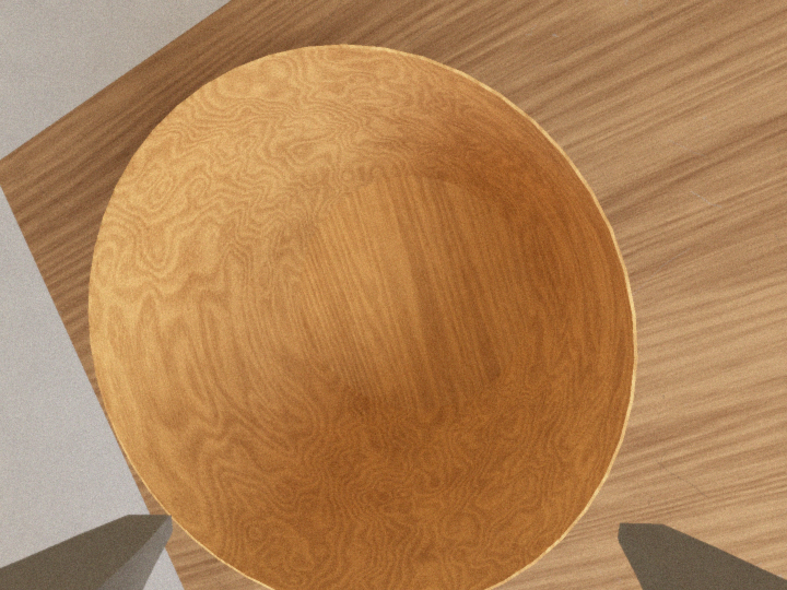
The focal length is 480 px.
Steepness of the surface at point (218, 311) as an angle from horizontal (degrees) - 80 degrees
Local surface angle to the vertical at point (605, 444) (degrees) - 0 degrees
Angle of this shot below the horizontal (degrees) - 74 degrees
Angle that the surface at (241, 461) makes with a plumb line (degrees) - 5 degrees
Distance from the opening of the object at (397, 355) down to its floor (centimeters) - 16 centimeters
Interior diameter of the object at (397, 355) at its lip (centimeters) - 23 centimeters
